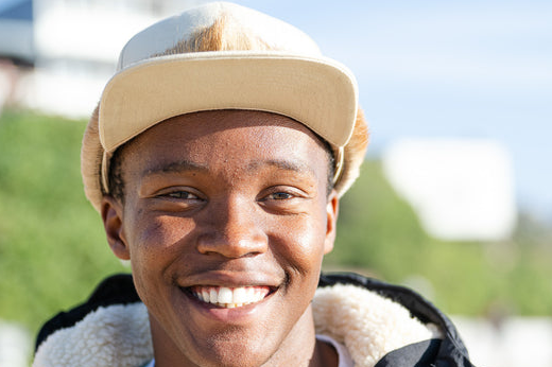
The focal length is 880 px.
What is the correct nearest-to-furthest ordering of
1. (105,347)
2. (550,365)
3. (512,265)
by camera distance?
(105,347) → (550,365) → (512,265)

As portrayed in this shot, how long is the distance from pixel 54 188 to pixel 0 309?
2534 mm

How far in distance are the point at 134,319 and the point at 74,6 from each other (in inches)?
1341

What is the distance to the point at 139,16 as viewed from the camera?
119 ft

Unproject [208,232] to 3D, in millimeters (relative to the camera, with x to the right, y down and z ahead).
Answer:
(-142, 104, 1858)

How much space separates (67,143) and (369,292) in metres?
16.8

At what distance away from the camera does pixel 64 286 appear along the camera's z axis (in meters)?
16.2

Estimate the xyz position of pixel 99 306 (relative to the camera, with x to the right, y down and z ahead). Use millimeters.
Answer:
(-482, 335, 2413)

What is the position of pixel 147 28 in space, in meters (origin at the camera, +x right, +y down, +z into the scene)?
(-0.29, -0.35, 2.04)

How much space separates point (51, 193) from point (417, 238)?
13.1 meters

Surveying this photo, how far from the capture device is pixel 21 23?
35.3 metres

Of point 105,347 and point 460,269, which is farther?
point 460,269

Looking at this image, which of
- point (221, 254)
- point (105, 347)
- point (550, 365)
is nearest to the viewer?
point (221, 254)

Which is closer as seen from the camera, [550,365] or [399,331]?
[399,331]

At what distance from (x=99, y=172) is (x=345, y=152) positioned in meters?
0.60

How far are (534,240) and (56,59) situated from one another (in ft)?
99.0

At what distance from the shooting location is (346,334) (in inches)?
86.1

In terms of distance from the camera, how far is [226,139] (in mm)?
1872

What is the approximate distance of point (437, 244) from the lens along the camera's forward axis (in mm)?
28148

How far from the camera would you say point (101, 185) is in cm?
219

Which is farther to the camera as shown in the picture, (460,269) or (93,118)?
(460,269)

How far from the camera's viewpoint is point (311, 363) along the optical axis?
2.08 metres

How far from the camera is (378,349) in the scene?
204 cm
